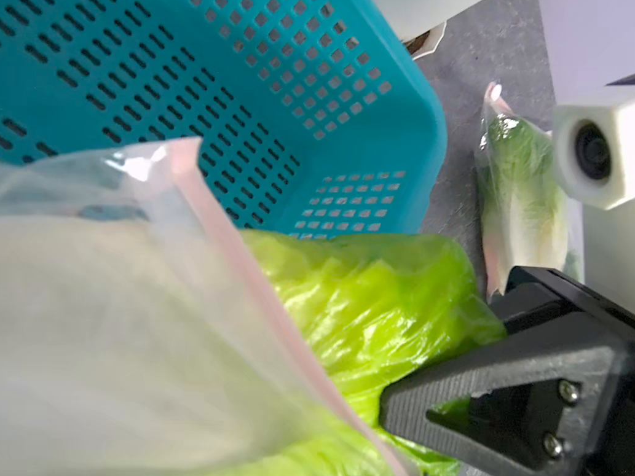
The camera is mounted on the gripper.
Looking through the camera, the surface at (43,16) is about 26 cm away.
The scene depth at the surface at (423,373) is 11 cm.
Looking through the camera, the surface at (618,436) is about 10 cm away.
When the surface at (301,115) and the surface at (414,261) are compared by camera distance, the farther is the surface at (301,115).
The surface at (441,137) sits 28 cm from the camera.
Looking through the camera, the surface at (470,429) is about 12 cm away.
